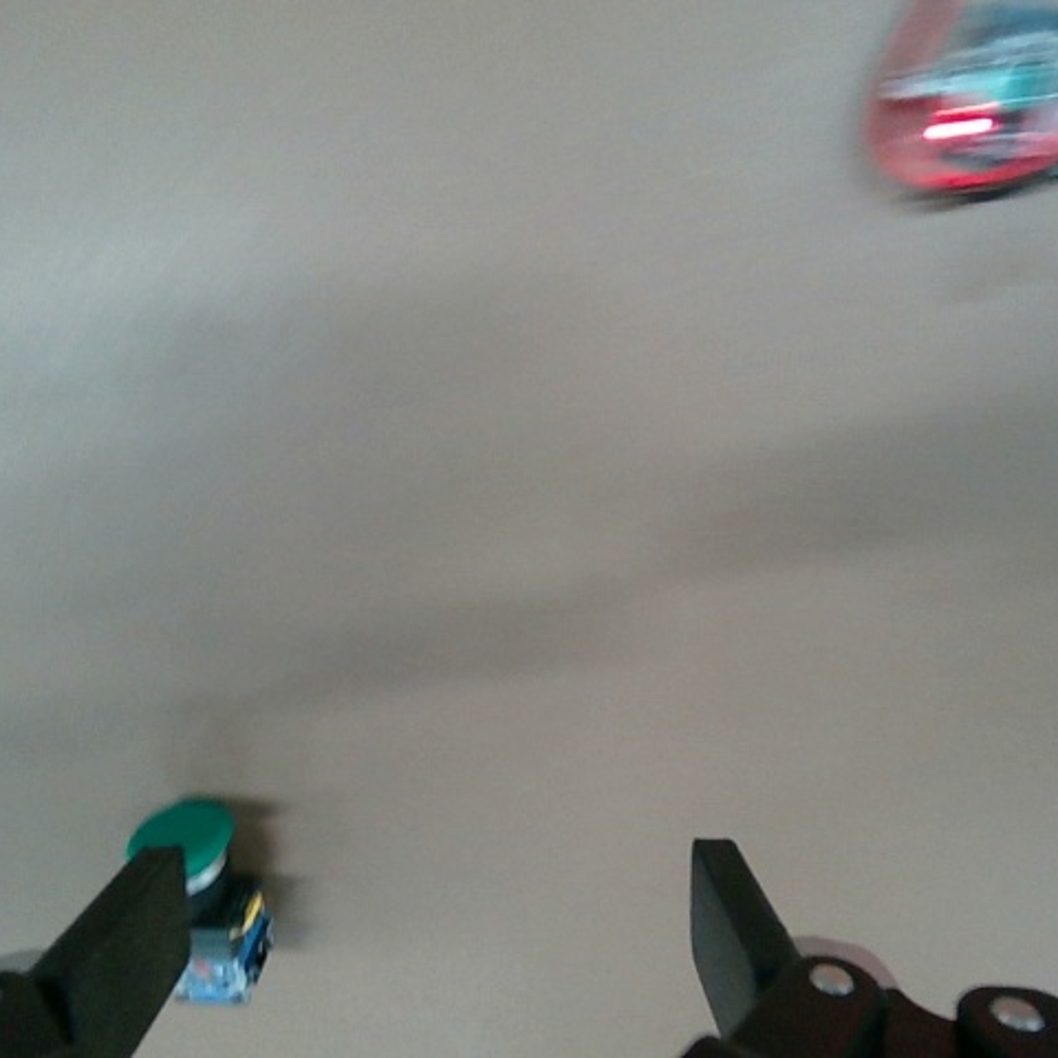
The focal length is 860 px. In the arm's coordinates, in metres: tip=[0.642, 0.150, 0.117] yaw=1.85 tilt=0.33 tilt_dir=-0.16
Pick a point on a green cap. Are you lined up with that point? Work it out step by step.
Green cap: at (199, 827)
Going straight down, the gripper lands at: (522, 580)
Offset right in the picture ≈ -0.122 m
Offset up in the picture ≈ -0.101 m
Picture right, in the arm's axes = (cos(yaw), sin(yaw)) = (cos(1.85), sin(1.85)) = (-0.276, 0.961)
Picture up, in the arm's axes = (-sin(yaw), cos(yaw)) = (-0.961, -0.276)
Move = offset right × picture right + offset up × picture up = -0.122 × (-0.276, 0.961) + (-0.101) × (-0.961, -0.276) = (0.131, -0.089) m
New position = tip + move = (0.642, 0.150) + (0.131, -0.089) = (0.773, 0.061) m
Length of the move = √(0.131² + (-0.089)²) = 0.158 m
Lined up (within 0.02 m)? 0.158 ≥ 0.02, so no
